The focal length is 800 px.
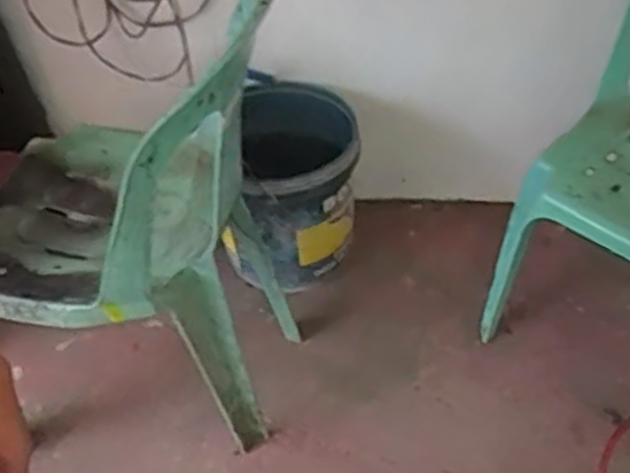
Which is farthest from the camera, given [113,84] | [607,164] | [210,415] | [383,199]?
[383,199]

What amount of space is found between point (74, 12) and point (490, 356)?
1.069 meters

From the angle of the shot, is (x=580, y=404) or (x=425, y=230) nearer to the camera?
(x=580, y=404)

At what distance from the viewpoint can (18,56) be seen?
177.1cm

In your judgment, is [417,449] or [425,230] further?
[425,230]

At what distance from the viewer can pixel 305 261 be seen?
1.612 m

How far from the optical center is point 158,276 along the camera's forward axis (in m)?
1.192

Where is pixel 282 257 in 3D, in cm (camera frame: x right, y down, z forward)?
(-6.0, 4.3, 159.7)

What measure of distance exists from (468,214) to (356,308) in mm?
371

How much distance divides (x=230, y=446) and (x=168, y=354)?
0.268 m

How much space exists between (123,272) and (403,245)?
0.906 m

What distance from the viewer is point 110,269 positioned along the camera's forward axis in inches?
42.86

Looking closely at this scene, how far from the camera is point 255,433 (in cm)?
143.0

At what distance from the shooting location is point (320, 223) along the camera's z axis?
158.5 cm

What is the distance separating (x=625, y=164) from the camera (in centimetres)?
134.6

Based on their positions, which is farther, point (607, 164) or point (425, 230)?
point (425, 230)

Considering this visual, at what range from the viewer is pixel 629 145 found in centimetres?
136.8

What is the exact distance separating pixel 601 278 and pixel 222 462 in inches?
34.61

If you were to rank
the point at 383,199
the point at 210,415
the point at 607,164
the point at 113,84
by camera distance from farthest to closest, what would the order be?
1. the point at 383,199
2. the point at 113,84
3. the point at 210,415
4. the point at 607,164

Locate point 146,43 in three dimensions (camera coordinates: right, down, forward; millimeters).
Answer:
(-328, -382, 1660)

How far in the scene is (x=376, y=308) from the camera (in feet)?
5.401

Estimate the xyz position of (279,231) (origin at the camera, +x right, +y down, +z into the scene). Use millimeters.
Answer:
(-64, -9, 1550)

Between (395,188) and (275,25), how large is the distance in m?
0.480
